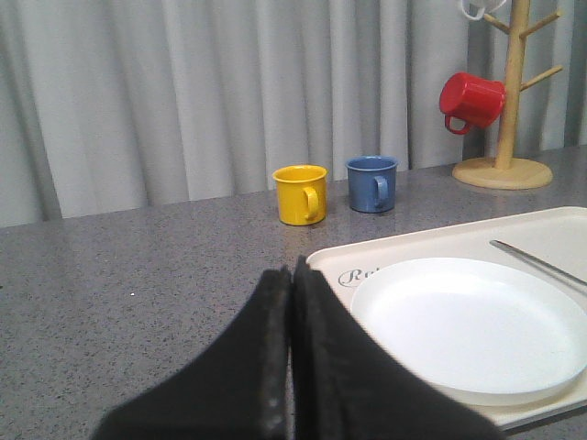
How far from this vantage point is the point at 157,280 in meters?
0.515

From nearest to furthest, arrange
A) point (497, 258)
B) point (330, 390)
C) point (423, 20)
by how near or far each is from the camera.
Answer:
point (330, 390)
point (497, 258)
point (423, 20)

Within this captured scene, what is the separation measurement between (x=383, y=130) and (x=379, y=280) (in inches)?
17.44

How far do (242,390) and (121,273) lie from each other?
51.7cm

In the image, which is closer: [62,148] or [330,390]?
[330,390]

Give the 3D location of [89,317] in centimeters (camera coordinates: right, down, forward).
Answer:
(-20.5, 11.8, 45.3)

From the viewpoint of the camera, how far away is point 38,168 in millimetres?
724

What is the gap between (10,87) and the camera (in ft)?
2.222

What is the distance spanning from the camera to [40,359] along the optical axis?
39.5cm

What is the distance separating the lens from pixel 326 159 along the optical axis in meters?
0.829

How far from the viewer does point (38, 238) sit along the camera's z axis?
661mm

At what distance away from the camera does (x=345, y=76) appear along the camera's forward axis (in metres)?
0.766

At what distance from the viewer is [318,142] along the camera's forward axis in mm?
816

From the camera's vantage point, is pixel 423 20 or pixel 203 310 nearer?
pixel 203 310

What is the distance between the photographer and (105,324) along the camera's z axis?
44.0 centimetres

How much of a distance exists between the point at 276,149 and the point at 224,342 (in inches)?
27.86

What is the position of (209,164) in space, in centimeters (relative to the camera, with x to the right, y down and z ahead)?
(-14.3, -5.9, 75.7)

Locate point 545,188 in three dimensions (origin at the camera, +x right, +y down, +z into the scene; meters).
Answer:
(0.389, -0.017, 0.704)

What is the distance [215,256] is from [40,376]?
23.1 cm

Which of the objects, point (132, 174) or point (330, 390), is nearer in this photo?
point (330, 390)

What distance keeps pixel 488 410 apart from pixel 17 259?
57.7cm

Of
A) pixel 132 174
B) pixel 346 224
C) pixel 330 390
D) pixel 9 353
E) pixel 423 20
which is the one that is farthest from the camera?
pixel 423 20

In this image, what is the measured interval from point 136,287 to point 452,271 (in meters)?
0.340
